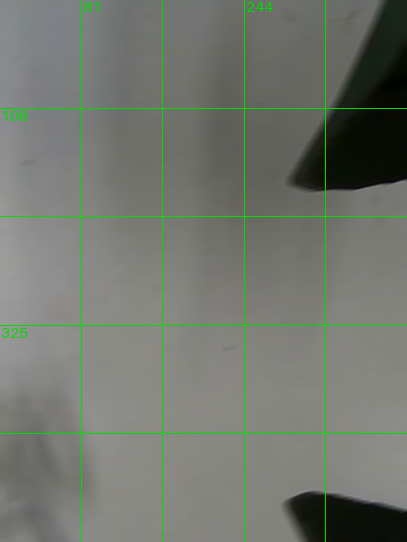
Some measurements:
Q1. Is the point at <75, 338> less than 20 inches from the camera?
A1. Yep.

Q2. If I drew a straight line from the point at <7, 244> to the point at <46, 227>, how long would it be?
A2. 0.8 inches

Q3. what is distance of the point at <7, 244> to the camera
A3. Around 10.4 inches.

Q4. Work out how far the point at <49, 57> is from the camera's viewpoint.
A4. I'd estimate 10.0 inches.

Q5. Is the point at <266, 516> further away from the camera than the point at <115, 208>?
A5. Yep.

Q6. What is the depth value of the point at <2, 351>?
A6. It's 10.8 inches away.

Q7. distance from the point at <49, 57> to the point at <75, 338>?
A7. Just about 5.2 inches.

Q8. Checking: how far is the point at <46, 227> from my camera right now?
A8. Maybe 10.6 inches.

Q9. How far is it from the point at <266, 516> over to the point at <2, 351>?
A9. 8.5 inches

